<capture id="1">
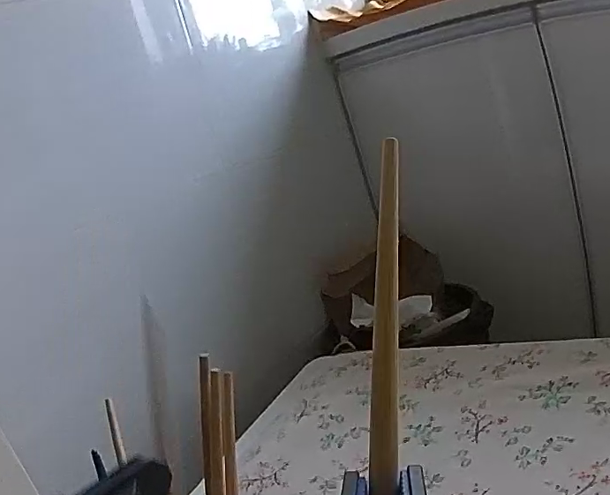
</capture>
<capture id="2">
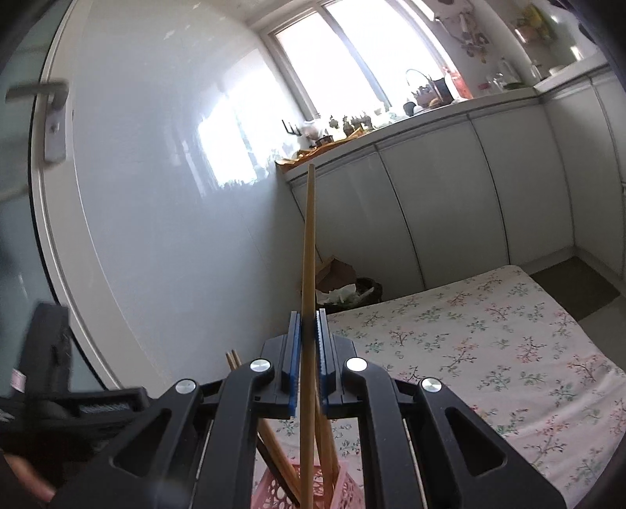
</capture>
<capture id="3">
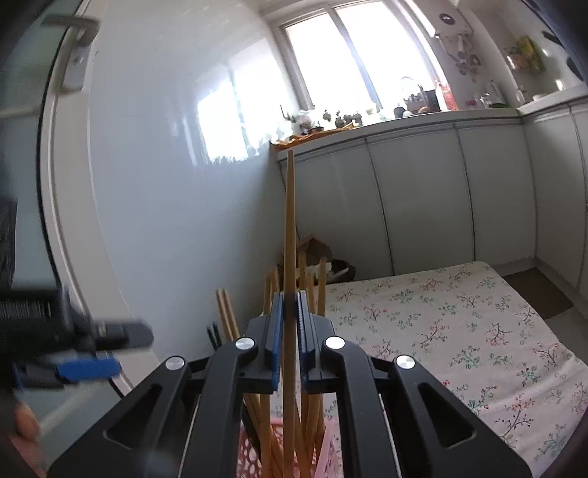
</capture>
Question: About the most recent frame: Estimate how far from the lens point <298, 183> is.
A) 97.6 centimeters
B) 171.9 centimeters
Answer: A

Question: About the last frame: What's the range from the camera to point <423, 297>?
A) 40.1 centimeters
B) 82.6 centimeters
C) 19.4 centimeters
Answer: A

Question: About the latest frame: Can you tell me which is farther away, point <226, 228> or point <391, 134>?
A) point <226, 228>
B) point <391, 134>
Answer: B

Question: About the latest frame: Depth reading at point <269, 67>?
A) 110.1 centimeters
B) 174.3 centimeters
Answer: A

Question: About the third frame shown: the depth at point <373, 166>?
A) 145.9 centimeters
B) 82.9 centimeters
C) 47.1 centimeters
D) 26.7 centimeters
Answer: B

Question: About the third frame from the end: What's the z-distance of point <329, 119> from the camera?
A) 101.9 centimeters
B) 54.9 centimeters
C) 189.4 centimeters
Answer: A

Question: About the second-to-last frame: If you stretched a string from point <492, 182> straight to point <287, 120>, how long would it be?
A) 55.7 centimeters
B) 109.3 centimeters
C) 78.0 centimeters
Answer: B

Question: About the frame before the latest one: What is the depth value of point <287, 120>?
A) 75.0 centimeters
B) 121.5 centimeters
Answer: B

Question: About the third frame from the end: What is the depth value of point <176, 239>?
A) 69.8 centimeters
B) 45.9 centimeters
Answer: A

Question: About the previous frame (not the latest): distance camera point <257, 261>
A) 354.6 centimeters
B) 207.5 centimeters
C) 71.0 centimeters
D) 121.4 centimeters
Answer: C

